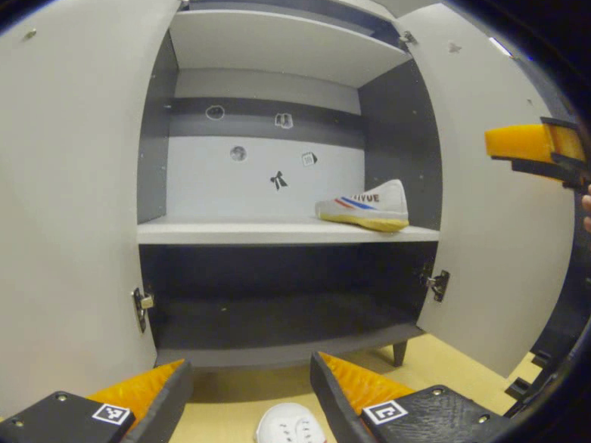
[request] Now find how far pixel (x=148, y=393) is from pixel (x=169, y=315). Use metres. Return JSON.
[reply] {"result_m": 0.326}
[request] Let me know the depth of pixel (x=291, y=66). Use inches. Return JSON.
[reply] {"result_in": 19.1}
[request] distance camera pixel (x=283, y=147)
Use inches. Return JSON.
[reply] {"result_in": 21.1}
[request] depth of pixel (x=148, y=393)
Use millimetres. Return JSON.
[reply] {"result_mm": 72}
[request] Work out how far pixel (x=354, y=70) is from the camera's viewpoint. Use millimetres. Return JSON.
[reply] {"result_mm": 492}
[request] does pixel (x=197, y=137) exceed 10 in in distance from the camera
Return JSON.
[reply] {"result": true}
